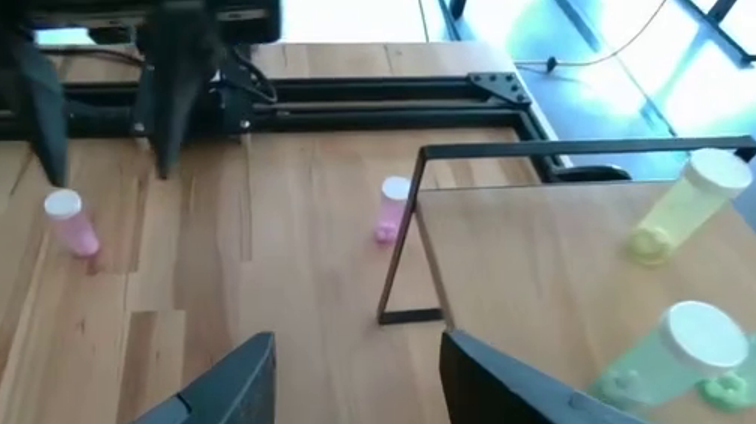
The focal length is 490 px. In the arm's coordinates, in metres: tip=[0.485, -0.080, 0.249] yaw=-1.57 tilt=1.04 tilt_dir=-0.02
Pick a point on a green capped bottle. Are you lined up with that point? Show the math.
Green capped bottle: pixel (671, 357)
Spot straight below the gripper: below the image
Offset right in the image ≈ 0.118 m
Offset up in the image ≈ 0.032 m
Image right, in the arm's axes = (cos(yaw), sin(yaw)) = (cos(-1.57), sin(-1.57)) = (0.001, -1.000)
Image up, in the arm's axes = (-sin(yaw), cos(yaw)) = (1.000, 0.001)
Move = offset right × image right + offset up × image up = 0.118 × (0.001, -1.000) + 0.032 × (1.000, 0.001) = (0.032, -0.118) m
Goal = tip + move = (0.485, -0.080) + (0.032, -0.118) = (0.517, -0.198) m
Length of the move = √(0.032² + (-0.118)²) = 0.122 m
Lined up (within 0.02 m)? 0.122 ≥ 0.02, so no
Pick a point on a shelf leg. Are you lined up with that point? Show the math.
Shelf leg: pixel (393, 264)
Spot straight below the gripper: below the image
Offset right in the image ≈ 0.047 m
Offset up in the image ≈ 0.165 m
Image right, in the arm's axes = (cos(yaw), sin(yaw)) = (cos(-1.57), sin(-1.57)) = (0.001, -1.000)
Image up, in the arm's axes = (-sin(yaw), cos(yaw)) = (1.000, 0.001)
Move = offset right × image right + offset up × image up = 0.047 × (0.001, -1.000) + 0.165 × (1.000, 0.001) = (0.165, -0.047) m
Goal = tip + move = (0.485, -0.080) + (0.165, -0.047) = (0.650, -0.127) m
Length of the move = √(0.165² + (-0.047)²) = 0.172 m
Lined up (within 0.02 m)? 0.172 ≥ 0.02, so no
